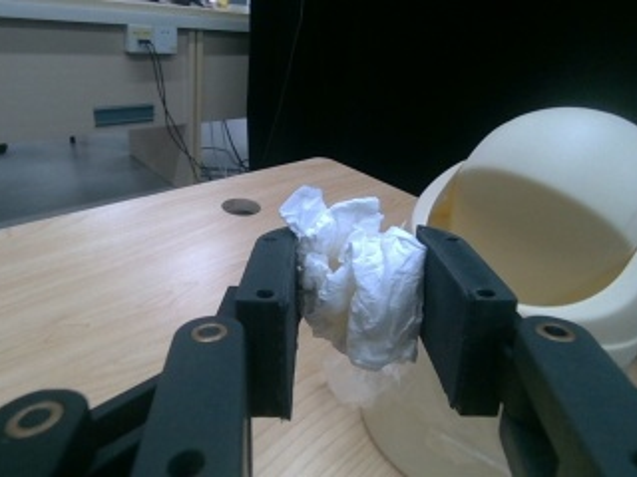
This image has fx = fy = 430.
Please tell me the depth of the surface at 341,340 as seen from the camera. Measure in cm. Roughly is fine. 10
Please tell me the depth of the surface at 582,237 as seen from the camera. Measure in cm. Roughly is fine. 20
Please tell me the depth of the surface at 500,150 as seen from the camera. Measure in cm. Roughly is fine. 22
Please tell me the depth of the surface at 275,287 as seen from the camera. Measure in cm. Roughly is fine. 8
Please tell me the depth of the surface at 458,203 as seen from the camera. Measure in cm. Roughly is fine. 25
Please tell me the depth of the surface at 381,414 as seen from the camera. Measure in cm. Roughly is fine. 27
